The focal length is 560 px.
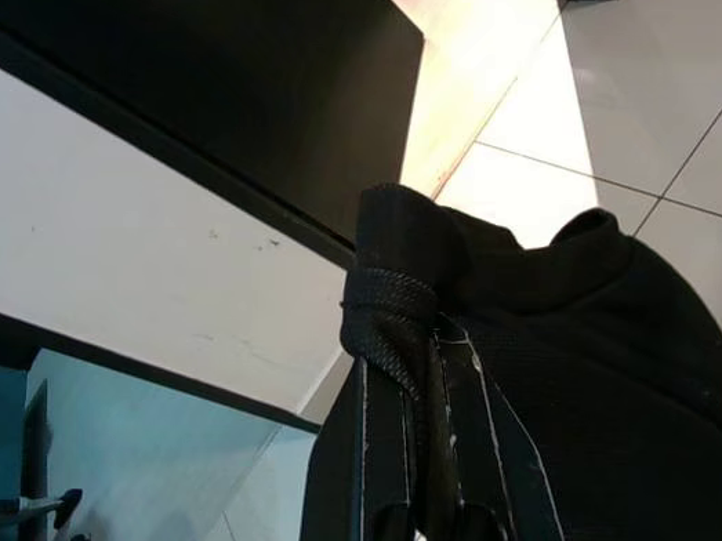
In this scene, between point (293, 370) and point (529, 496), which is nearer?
point (529, 496)

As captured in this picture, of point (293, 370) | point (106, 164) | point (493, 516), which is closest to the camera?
point (493, 516)

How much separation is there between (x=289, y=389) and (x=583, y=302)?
1.034m

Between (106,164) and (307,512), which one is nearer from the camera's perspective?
(307,512)

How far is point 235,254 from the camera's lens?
981 mm

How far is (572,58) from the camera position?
1159 mm

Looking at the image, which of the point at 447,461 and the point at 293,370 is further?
the point at 293,370

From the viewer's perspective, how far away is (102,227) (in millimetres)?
875

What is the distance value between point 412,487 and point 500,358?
5.6 cm

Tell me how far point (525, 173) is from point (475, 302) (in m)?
1.068

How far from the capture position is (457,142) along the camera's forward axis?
51.02 inches

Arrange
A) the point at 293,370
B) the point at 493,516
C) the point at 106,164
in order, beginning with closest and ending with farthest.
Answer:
1. the point at 493,516
2. the point at 106,164
3. the point at 293,370

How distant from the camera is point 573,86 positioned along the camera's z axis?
112.7cm

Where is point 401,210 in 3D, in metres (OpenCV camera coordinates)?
(0.008, -0.012, 0.115)

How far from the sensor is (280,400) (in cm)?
113.7

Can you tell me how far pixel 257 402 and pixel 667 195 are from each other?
815mm

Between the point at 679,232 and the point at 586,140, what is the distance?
26.3 cm

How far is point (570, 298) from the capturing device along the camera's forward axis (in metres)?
0.146

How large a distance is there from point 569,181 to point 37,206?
34.67 inches

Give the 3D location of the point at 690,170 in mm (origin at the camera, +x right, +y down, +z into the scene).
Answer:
(528, -160, 907)

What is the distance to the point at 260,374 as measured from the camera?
1095 millimetres

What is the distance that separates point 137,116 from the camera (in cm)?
90.2

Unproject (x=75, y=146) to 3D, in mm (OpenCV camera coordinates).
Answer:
(-408, -176, 822)
